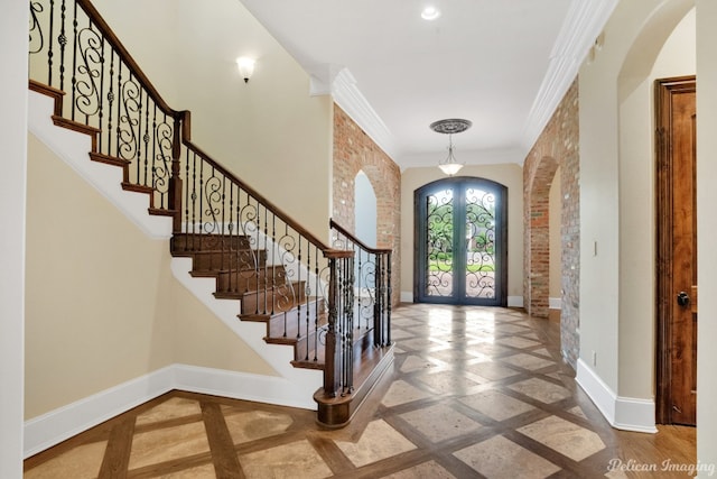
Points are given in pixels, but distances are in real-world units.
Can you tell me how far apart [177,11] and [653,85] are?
5.41 meters

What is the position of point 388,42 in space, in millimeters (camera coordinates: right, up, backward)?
(273, 1814, -3363)

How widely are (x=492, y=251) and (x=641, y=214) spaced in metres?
5.05

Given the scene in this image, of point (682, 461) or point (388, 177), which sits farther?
point (388, 177)

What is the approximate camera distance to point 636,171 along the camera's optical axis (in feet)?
8.20

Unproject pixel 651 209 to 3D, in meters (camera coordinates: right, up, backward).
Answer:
(1.99, 0.21, -2.48)

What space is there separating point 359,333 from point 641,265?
2.40 metres

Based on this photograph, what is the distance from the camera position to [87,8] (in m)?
2.65

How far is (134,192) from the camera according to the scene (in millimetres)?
2885

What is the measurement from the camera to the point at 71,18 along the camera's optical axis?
12.0 ft

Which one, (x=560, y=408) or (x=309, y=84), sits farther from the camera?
(x=309, y=84)

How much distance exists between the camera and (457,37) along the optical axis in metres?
3.28

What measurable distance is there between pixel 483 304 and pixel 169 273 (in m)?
6.07

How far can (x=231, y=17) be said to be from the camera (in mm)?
4605

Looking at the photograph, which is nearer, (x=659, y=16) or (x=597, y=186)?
(x=659, y=16)

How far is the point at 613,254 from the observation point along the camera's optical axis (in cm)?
260

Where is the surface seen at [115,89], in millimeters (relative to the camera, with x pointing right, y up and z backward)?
(-2724, 1686, -4105)

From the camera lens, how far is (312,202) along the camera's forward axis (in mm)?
4273

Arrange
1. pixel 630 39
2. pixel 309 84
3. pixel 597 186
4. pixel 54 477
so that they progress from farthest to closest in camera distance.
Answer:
pixel 309 84 → pixel 597 186 → pixel 630 39 → pixel 54 477

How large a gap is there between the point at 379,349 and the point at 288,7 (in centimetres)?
321

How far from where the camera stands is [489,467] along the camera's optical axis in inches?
81.3

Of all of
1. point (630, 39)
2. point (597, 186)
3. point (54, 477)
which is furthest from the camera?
point (597, 186)

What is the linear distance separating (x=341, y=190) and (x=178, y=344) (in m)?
2.48
